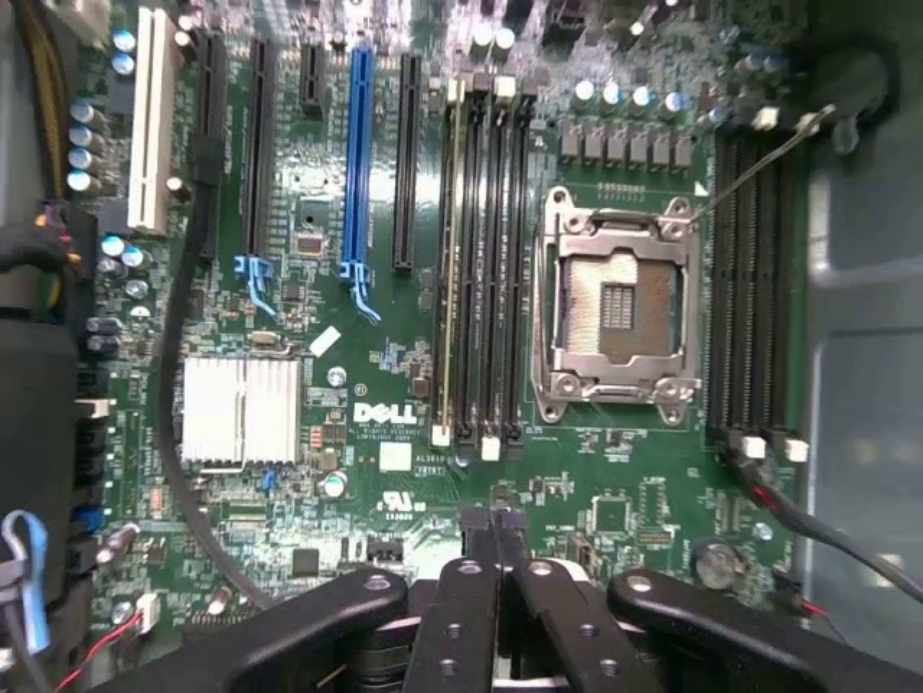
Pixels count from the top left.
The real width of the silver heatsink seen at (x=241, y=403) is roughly 0.045 meters.
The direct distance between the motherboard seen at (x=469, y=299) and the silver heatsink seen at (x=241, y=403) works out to 0.102 meters.
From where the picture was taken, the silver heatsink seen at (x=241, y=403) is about 0.226 meters away.
